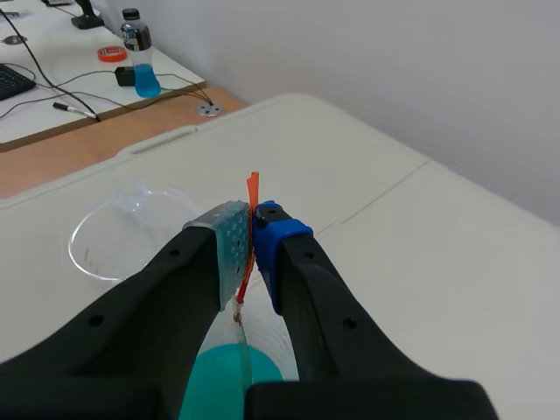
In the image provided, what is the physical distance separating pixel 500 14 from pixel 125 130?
81.7 centimetres

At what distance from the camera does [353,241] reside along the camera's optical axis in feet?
1.287

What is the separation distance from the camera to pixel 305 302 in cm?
7.7

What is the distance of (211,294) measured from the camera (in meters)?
0.100

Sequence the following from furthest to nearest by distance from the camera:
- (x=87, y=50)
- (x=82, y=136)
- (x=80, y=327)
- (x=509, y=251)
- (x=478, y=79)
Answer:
(x=87, y=50), (x=82, y=136), (x=478, y=79), (x=509, y=251), (x=80, y=327)

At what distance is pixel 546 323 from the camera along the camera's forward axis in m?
0.338

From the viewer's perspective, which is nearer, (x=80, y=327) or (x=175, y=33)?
(x=80, y=327)

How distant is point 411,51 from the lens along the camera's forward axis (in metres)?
0.582

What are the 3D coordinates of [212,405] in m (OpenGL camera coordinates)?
(-0.052, -0.142, -0.243)

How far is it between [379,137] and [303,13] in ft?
1.163

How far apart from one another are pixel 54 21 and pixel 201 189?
1.414 meters

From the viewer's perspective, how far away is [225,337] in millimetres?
267

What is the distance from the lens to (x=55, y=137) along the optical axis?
833 mm

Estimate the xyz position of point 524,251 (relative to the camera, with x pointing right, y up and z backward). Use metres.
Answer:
(0.282, -0.052, -0.397)

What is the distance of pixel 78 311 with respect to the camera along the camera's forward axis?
0.313 m

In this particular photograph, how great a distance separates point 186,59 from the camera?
1123 millimetres

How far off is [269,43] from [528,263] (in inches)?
27.68

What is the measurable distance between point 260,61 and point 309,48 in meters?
0.178

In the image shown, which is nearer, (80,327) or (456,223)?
(80,327)

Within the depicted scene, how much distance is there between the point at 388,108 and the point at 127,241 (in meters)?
0.532

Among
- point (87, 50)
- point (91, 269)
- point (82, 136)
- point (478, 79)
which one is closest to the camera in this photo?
point (91, 269)

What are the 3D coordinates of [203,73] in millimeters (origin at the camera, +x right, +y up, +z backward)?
(-259, 430, -1089)

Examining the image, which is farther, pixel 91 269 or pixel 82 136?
pixel 82 136
